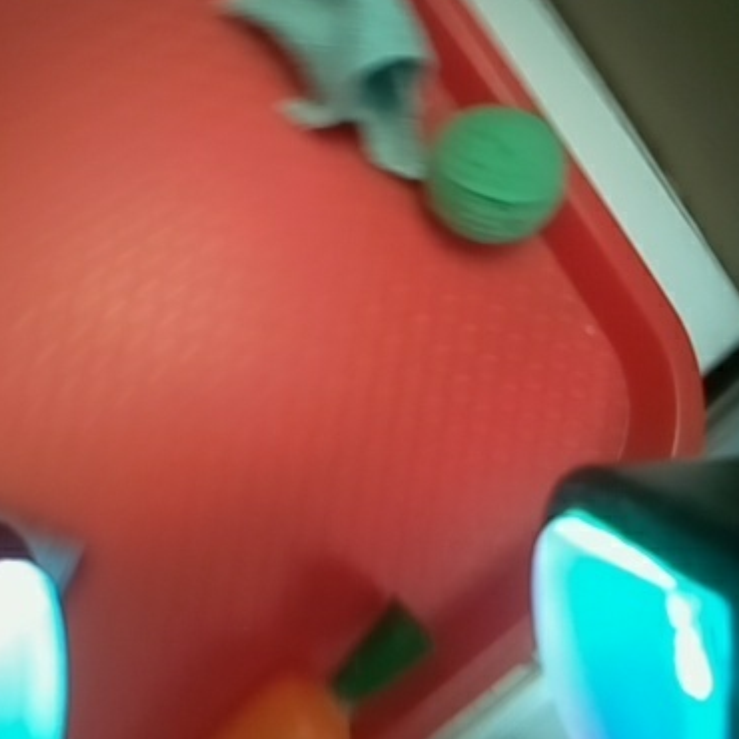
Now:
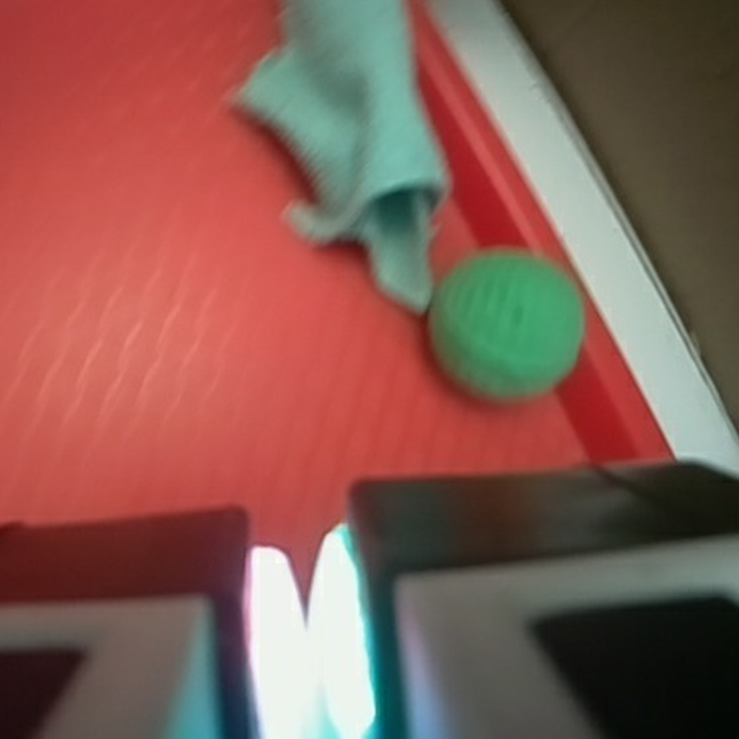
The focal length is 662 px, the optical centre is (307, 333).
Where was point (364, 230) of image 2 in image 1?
[354, 111]
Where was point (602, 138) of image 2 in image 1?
[568, 3]
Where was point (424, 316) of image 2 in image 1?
[418, 180]
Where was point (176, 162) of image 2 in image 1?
[177, 73]
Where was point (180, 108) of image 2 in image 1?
[174, 23]
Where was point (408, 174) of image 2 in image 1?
[385, 52]
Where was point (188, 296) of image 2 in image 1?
[205, 193]
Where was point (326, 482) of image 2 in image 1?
[346, 350]
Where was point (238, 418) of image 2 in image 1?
[264, 295]
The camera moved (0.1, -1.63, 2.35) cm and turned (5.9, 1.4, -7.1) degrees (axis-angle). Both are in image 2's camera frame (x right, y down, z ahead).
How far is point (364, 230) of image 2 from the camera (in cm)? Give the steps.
In image 1: (354, 111)
Lens distortion: small
With the camera's turn undone = (354, 111) rotated by (-5.9, -1.4, 7.1) degrees = (359, 191)
Parallax in y = 191 - 230 = -39 px
Pixels from centre = 191 - 333 = -142 px
Depth = (focal length * move down - pixels from centre * move ahead) / parallax = (662 * (-1.63) - (-142) * 2.35) / (-39) = (-1079.06 - (-333.7)) / (-39) = -745.36 / (-39) = 19.1 cm
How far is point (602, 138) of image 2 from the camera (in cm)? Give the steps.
In image 1: (568, 3)
Lens distortion: too large to triangulate
Estimated depth ≈ 21.7 cm
